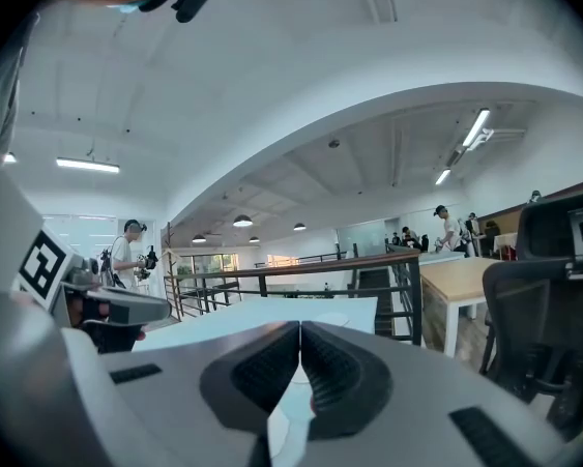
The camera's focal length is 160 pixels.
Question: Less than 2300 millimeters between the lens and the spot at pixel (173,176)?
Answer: Nope.

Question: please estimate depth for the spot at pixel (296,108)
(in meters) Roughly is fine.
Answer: About 1.29 meters.

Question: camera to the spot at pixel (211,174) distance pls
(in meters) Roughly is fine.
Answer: About 2.00 meters.

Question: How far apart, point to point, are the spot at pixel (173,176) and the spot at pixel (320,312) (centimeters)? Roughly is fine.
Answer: About 420 centimeters.

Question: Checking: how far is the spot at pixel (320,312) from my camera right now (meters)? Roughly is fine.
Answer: About 0.76 meters.

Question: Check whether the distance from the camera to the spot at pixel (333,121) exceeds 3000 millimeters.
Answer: Nope.

